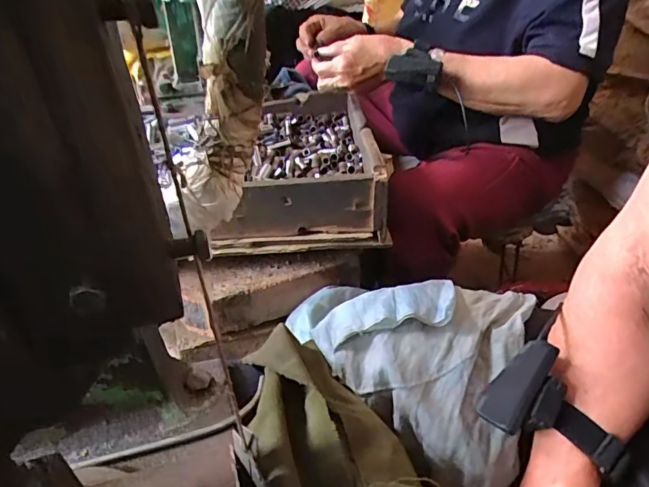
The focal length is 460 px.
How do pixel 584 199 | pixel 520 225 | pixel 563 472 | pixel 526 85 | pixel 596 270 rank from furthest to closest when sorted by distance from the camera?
1. pixel 584 199
2. pixel 520 225
3. pixel 526 85
4. pixel 596 270
5. pixel 563 472

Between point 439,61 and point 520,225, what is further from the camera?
point 520,225

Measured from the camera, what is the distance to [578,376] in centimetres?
33.7

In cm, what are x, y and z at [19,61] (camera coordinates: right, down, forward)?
(-8.0, -4.8, 12.1)

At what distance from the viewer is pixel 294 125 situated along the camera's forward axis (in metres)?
0.722

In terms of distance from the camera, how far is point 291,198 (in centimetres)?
49.3

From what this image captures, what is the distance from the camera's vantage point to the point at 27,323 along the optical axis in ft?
0.514

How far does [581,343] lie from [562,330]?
0.020 metres

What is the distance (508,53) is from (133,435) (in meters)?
0.629

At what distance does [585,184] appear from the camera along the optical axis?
105.2cm

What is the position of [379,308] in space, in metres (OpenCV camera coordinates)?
(0.050, 0.059, 0.422)

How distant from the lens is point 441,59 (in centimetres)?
61.8

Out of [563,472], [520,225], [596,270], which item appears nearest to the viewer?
[563,472]

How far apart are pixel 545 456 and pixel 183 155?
0.456 meters

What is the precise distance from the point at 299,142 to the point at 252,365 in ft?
1.228

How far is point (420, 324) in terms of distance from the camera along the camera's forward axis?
39.8 centimetres

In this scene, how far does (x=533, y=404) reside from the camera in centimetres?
32.0

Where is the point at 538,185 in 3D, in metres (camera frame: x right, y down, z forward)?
(0.323, -0.088, 0.698)

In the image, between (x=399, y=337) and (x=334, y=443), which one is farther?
(x=399, y=337)

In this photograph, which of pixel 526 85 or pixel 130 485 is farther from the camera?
pixel 526 85

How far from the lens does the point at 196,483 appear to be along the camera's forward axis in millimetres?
291

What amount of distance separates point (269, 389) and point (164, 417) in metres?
0.081

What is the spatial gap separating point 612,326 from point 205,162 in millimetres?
314
